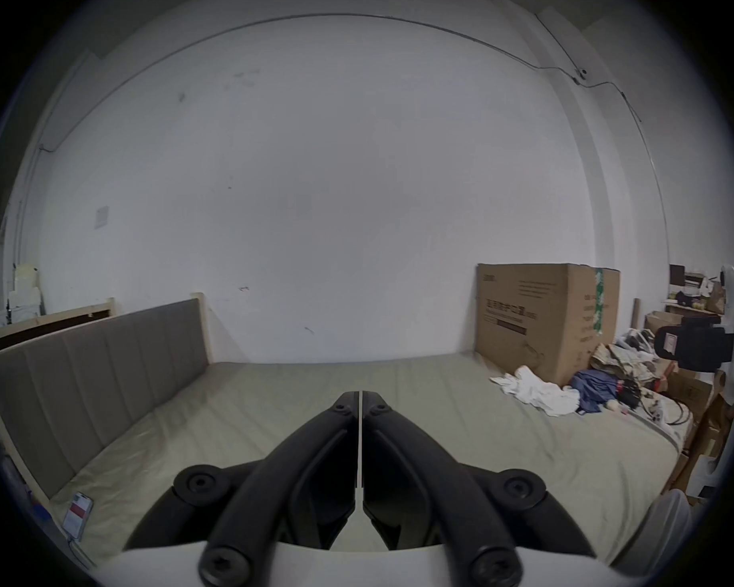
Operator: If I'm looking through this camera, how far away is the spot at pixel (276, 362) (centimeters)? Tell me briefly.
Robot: 111.6 centimetres from the camera.
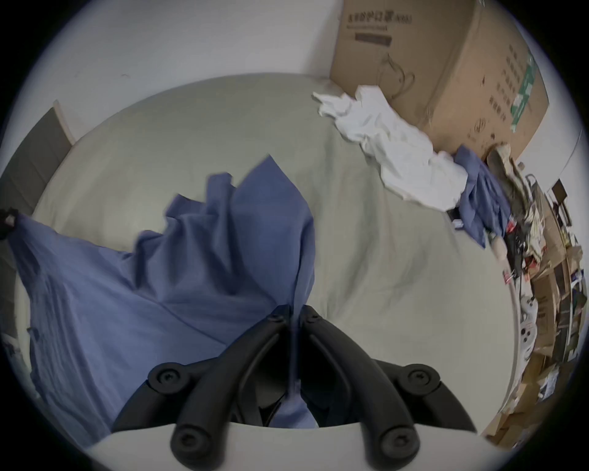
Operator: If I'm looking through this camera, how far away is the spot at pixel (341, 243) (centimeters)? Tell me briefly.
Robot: 15.7 centimetres from the camera.
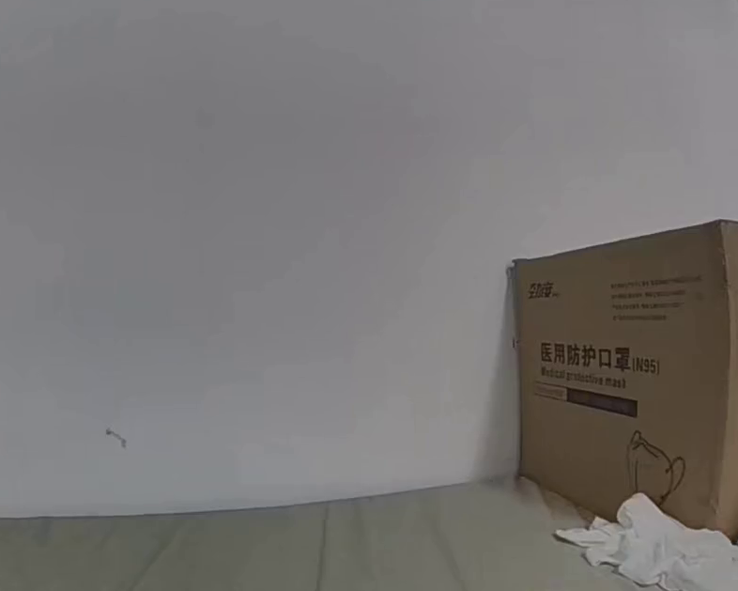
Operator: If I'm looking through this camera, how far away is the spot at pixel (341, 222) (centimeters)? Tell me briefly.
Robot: 116.0 centimetres from the camera.
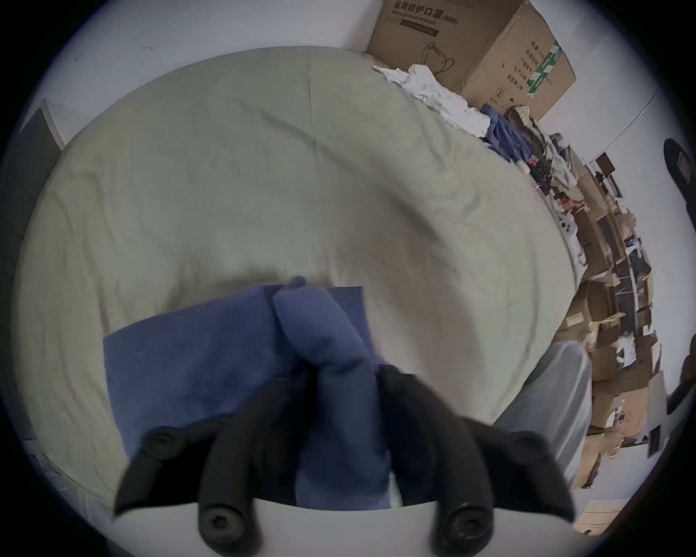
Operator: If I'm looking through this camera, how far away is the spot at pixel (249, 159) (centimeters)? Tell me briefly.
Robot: 19.0 centimetres from the camera.
